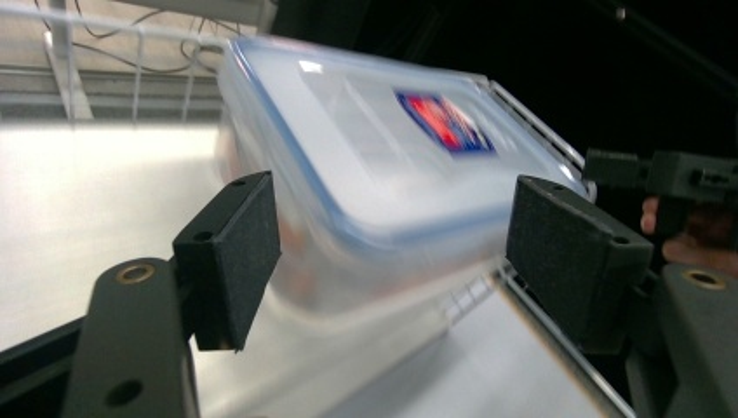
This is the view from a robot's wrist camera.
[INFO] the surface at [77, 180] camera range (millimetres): 373
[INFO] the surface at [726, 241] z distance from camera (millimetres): 277
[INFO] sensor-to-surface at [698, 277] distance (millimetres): 69
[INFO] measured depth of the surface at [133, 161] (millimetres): 420
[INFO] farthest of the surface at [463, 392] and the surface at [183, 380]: surface at [463, 392]
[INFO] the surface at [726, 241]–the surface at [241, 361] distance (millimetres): 390
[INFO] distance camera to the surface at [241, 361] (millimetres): 320
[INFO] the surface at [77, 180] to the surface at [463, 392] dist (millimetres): 461
